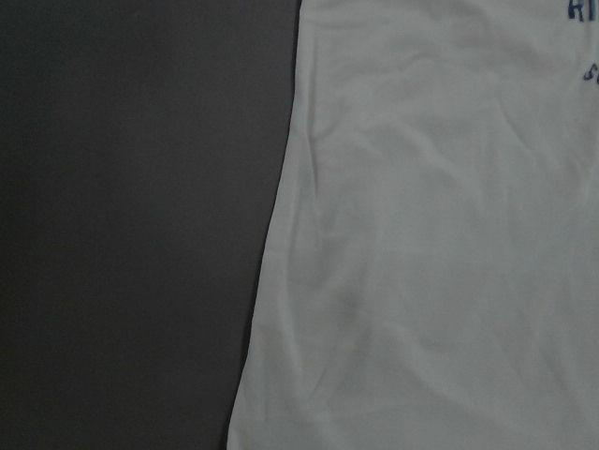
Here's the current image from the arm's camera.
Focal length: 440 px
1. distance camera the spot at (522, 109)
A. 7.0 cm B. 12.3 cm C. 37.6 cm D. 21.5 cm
D
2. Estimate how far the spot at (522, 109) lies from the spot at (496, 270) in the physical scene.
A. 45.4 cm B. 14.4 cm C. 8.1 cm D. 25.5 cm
C
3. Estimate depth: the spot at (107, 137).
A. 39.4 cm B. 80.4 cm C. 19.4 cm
C
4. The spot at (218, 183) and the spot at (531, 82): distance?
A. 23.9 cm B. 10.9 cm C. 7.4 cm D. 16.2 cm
D
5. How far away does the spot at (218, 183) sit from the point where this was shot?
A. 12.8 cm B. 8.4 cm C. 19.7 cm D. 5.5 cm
C
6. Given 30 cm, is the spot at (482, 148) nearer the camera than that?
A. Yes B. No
A
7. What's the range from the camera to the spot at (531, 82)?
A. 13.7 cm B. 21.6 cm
B
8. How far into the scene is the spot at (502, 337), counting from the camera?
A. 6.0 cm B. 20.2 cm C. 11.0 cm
B
